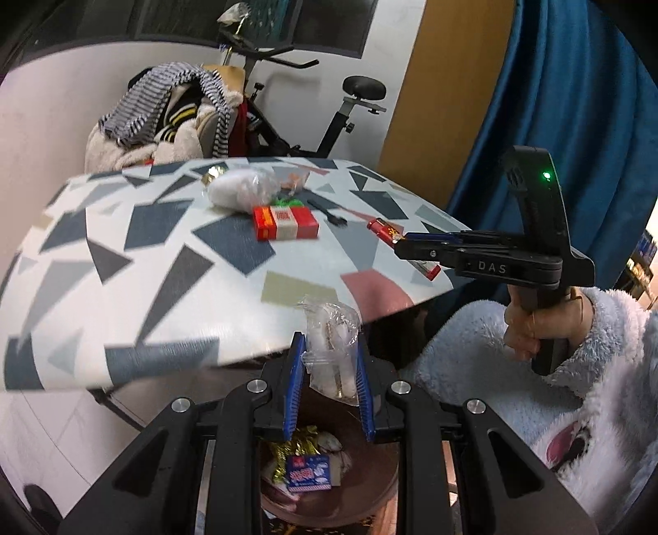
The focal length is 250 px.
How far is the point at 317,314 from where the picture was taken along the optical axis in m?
0.134

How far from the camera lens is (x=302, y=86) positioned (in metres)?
1.158

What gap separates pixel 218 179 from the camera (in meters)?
0.345

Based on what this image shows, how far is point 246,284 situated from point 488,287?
1.869 ft

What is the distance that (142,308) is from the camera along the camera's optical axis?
0.204 meters

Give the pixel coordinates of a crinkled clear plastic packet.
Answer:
(332, 350)

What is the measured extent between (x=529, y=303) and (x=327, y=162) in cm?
68.7

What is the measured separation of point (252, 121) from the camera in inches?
42.33

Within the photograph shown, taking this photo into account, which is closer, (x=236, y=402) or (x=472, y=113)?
(x=236, y=402)

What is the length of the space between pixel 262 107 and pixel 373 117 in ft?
2.210

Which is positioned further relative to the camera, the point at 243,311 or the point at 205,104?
the point at 205,104

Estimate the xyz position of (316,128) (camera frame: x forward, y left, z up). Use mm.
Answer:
(1283, 62, 832)

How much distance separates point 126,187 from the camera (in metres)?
0.387

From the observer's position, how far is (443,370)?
1.076ft

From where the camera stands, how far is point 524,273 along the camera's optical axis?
135 mm

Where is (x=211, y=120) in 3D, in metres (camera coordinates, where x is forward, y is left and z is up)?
(0.644, 0.371, 0.492)

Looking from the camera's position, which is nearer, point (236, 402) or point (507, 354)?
point (236, 402)

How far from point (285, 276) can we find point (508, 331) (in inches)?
9.94
